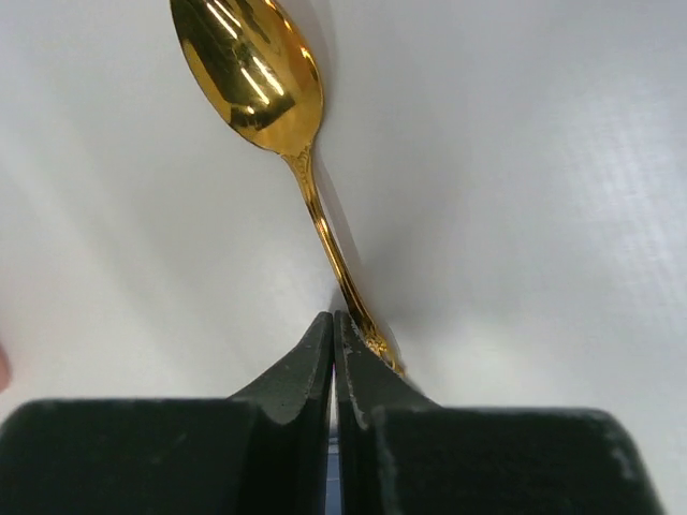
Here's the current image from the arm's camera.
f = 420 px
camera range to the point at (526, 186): 4.6 inches
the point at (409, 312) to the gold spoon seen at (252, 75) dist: 3.5 inches
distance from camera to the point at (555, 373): 5.4 inches
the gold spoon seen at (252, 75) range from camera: 4.6 inches
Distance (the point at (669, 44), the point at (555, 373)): 3.8 inches
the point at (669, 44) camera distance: 3.8 inches
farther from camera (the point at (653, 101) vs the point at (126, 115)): the point at (126, 115)
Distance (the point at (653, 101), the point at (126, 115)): 6.2 inches
